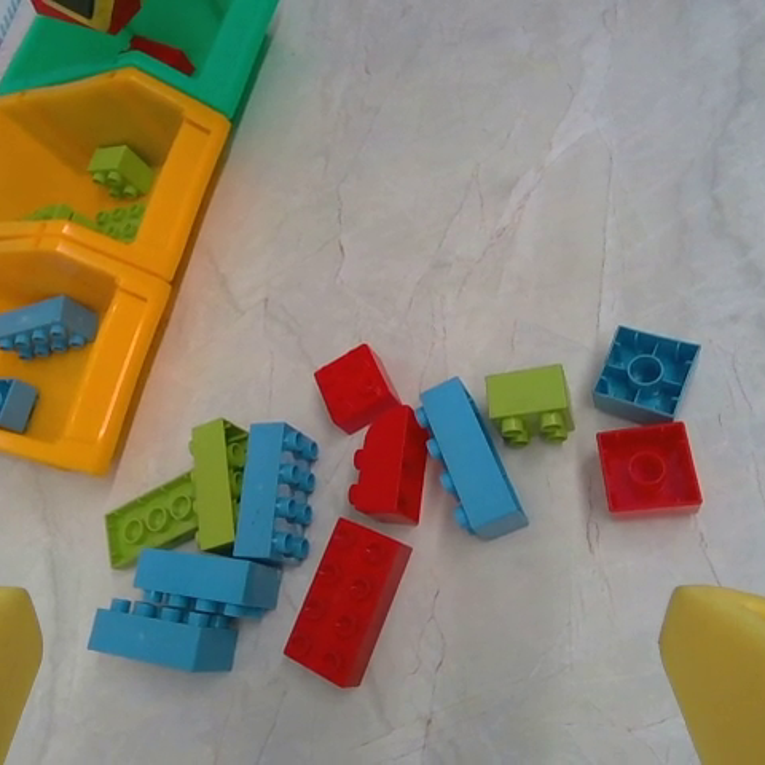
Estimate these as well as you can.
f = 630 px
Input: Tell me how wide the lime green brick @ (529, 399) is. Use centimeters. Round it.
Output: That'd be about 3 centimeters.
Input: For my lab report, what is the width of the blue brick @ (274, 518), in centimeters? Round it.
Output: About 3 centimeters, judging by the image.
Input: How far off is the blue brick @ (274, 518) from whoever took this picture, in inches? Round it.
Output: That's 11 inches.
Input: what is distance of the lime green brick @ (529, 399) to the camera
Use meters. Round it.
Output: Close to 0.25 meters.
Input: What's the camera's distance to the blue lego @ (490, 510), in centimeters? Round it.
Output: 24 centimeters from the camera.
